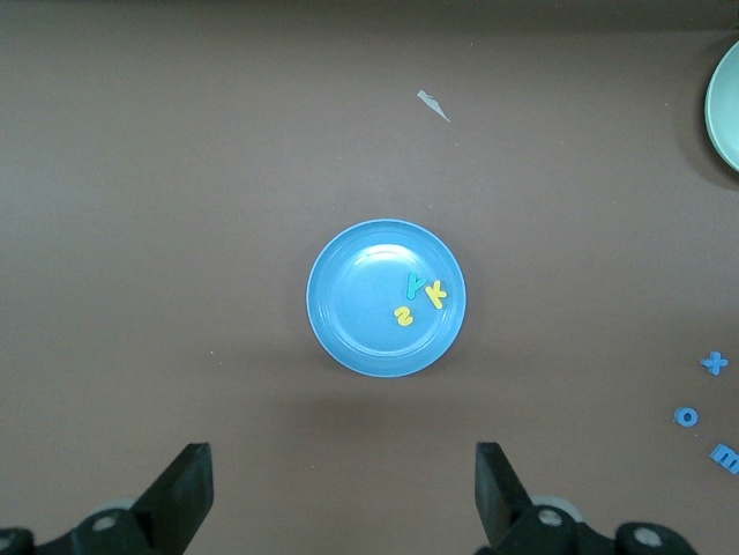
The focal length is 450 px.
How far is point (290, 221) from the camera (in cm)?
57.9
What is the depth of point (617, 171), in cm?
56.9
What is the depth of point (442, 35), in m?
0.565
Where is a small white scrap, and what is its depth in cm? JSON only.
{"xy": [422, 95], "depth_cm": 56.9}
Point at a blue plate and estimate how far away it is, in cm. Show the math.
Pixel: (386, 297)
Endpoints: (306, 298), (465, 298)
Span in pixels = 465 - 306 = 159 px
Physical span ≈ 19.8 cm
Distance = focal length × physical span / span in pixels = 450 × 19.8 / 159 = 56.0 cm
